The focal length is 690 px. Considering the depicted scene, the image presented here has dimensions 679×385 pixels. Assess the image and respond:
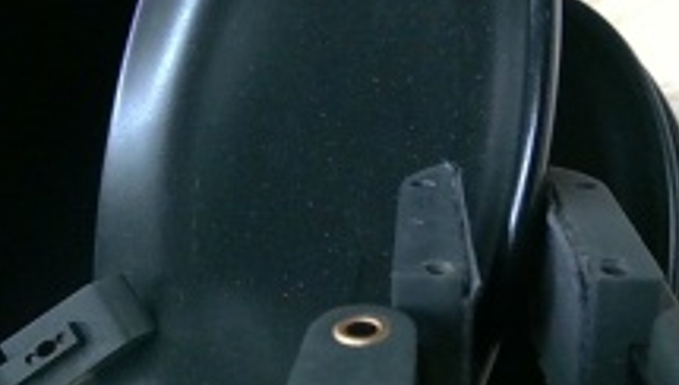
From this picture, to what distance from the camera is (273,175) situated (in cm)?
20.7

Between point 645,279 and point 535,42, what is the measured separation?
0.036 metres

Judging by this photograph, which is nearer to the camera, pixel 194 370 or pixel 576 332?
pixel 576 332

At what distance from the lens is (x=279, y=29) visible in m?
0.215

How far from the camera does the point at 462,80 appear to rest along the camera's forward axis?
5.50 inches

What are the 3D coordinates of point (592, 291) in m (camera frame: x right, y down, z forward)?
(0.026, 0.010, 0.069)

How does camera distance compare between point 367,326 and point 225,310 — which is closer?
point 367,326

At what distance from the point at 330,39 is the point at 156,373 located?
117mm

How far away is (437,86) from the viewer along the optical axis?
15.4 cm

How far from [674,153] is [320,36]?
105 mm

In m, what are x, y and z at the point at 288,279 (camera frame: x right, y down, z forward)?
(-0.013, 0.023, 0.190)

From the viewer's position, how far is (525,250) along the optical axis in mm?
85

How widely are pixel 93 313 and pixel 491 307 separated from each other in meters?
0.179

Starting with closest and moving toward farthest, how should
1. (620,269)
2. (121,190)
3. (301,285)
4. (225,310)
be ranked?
(620,269) < (301,285) < (225,310) < (121,190)

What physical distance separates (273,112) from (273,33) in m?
0.026

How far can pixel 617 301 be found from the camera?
0.068 metres

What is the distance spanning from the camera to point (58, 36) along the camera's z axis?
133.7cm

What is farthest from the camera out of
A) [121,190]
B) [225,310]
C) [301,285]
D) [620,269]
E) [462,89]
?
[121,190]

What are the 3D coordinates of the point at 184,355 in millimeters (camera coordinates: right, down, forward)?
(-46, 49, 219)

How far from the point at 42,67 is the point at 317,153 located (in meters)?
1.253

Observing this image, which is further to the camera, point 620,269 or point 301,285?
point 301,285

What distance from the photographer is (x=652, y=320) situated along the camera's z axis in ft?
0.225

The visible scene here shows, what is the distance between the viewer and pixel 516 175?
87 mm
